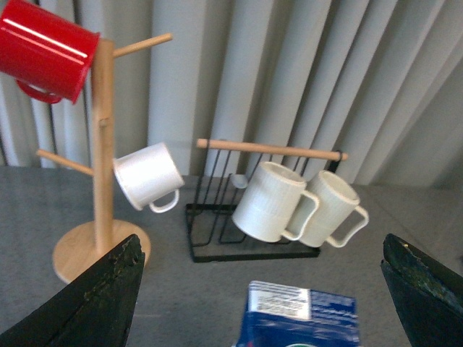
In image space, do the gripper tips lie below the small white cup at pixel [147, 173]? yes
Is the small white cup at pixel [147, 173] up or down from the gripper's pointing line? down
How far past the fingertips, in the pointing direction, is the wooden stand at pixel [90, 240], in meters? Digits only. 0.24
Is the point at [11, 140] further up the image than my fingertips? yes
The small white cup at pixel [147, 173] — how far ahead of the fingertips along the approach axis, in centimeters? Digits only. 22
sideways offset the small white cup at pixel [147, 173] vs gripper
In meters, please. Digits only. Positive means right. -0.11
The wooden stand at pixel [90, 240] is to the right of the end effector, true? no
